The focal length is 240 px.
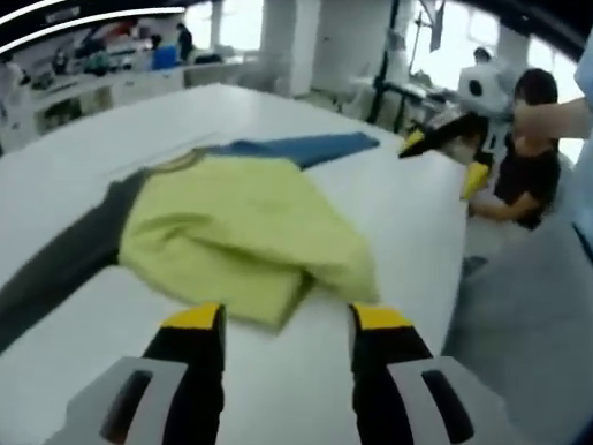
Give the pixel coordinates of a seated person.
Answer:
[523,161]

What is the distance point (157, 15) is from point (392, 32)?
6.093 m

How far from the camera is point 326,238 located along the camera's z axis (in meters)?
0.270

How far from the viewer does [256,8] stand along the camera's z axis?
3.443 metres

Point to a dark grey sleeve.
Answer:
(45, 278)

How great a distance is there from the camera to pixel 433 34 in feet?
3.591

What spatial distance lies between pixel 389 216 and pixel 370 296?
17.2cm

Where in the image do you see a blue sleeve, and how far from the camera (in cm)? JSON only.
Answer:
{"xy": [293, 148], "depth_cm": 51.1}

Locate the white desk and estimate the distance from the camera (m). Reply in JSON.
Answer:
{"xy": [390, 191], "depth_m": 0.432}

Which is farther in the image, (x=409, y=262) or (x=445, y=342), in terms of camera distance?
(x=409, y=262)

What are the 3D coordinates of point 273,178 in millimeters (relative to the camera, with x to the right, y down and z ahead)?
(-37, -72, 391)

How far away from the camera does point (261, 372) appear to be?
0.586 ft

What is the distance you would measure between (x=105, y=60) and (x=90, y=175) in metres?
5.924

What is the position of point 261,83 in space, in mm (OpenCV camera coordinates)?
(-477, -1961, 3053)

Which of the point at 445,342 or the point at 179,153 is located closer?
the point at 445,342

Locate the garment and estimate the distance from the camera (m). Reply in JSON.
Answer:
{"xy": [235, 234], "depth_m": 0.282}

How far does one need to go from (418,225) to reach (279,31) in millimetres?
4522

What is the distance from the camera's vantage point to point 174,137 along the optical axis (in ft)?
1.633

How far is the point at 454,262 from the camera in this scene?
1.009 ft

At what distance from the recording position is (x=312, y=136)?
58.4 cm

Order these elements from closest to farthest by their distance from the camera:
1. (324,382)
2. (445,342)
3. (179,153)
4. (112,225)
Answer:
(324,382) → (445,342) → (112,225) → (179,153)

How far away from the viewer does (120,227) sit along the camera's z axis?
0.859 feet
